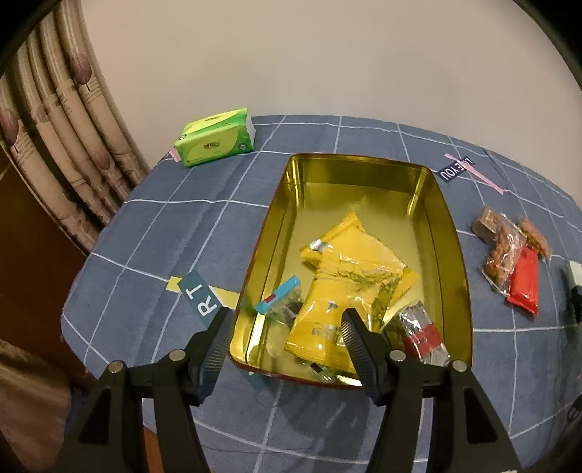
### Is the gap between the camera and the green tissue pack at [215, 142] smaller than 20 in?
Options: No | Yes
Yes

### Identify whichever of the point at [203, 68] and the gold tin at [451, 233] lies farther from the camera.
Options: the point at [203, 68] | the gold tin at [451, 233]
the point at [203, 68]

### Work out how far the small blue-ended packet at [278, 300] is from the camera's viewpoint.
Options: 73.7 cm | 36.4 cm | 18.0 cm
18.0 cm

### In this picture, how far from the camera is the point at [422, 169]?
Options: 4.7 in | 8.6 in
8.6 in

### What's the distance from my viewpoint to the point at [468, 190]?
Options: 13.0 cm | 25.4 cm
25.4 cm

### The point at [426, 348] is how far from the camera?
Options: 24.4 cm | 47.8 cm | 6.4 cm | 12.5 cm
12.5 cm

